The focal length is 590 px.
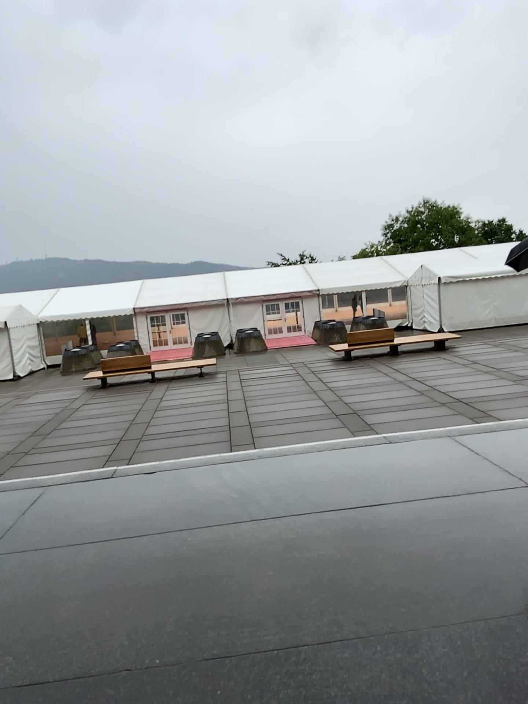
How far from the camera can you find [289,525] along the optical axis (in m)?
3.56

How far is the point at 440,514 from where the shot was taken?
350cm

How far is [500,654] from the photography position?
218 centimetres

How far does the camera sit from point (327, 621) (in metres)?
2.50

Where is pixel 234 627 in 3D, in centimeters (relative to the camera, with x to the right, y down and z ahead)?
(-14, 120, 254)

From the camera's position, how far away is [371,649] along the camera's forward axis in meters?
2.28

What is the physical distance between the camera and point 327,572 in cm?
294

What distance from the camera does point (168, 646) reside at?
8.03ft

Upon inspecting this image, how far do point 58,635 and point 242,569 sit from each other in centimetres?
93

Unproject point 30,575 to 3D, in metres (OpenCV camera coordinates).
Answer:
(-1.29, 1.24, 3.22)

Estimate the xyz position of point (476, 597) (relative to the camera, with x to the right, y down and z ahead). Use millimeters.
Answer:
(927, 1086, 2574)

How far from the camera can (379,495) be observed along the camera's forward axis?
390 cm

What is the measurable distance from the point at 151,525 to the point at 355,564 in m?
1.42

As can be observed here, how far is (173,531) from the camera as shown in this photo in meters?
3.65
